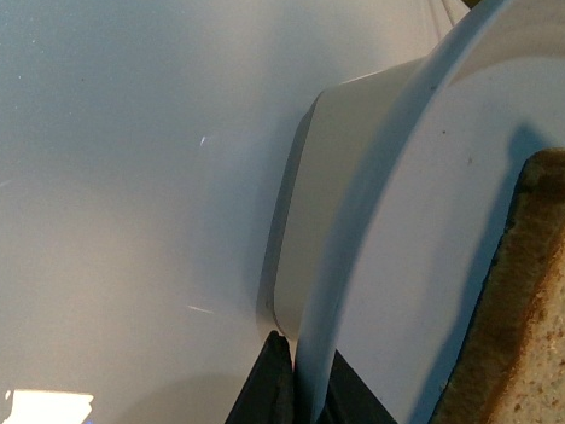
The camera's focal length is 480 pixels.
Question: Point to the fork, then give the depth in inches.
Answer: I can't see the fork here.

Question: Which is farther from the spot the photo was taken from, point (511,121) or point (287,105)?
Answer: Point (287,105)

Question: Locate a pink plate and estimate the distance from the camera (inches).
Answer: There isn't a pink plate in this view.

